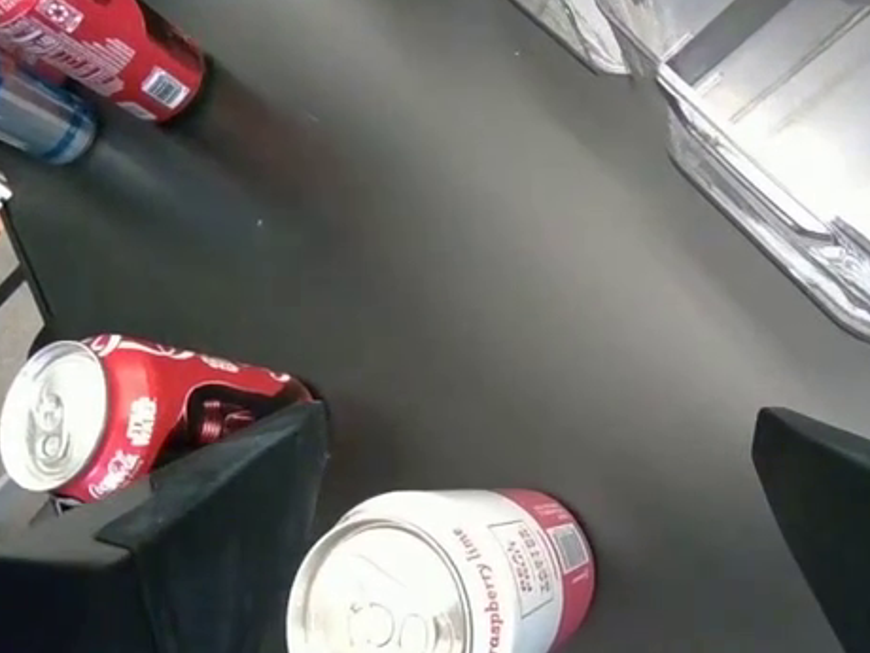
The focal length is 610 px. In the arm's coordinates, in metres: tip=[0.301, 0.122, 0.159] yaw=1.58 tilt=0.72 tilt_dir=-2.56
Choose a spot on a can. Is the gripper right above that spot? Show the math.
Can: at (426, 570)
Where the gripper would land: (675, 443)
Gap right in the picture ≈ -0.048 m
Gap up in the picture ≈ -0.036 m
Picture right, in the arm's axes = (cos(yaw), sin(yaw)) = (cos(1.58), sin(1.58)) = (-0.009, 1.000)
Picture up, in the arm's axes = (-sin(yaw), cos(yaw)) = (-1.000, -0.009)
Move = gap right × picture right + gap up × picture up = -0.048 × (-0.009, 1.000) + (-0.036) × (-1.000, -0.009) = (0.036, -0.048) m
New position = tip + move = (0.301, 0.122) + (0.036, -0.048) = (0.337, 0.074) m
Distance to move = √(0.036² + (-0.048)²) = 0.060 m
Lined up (within 0.02 m)? 0.060 ≥ 0.02, so no
